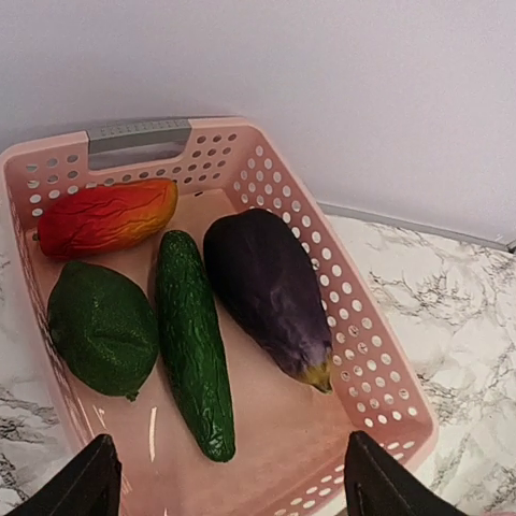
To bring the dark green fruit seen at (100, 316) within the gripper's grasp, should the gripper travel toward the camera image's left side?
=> yes
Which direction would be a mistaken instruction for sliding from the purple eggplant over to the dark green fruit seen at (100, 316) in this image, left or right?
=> right
